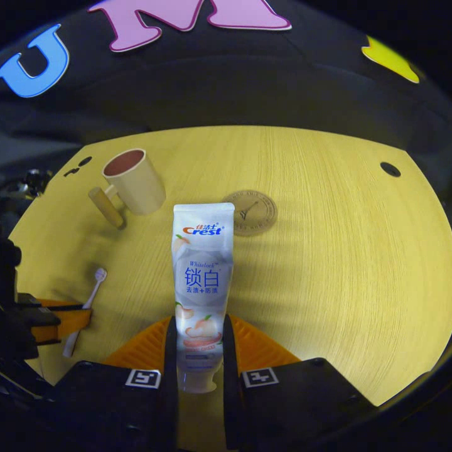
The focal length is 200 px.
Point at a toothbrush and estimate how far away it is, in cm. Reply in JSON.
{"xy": [100, 275], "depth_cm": 27.2}
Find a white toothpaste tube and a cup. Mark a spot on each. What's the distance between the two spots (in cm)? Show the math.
White toothpaste tube: pixel (203, 220), depth ≈ 12.0 cm
Cup: pixel (130, 174), depth ≈ 27.9 cm
Offset in the image plane ≈ 13.6 cm
Depth offset = 27.9 − 12.0 = 15.9 cm
Total distance = √(offset in the image plane² + depth offset²) = √(13.6² + 15.9²) = 20.9 cm
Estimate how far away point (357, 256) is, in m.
0.210
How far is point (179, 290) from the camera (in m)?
0.116
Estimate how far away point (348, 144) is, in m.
0.349
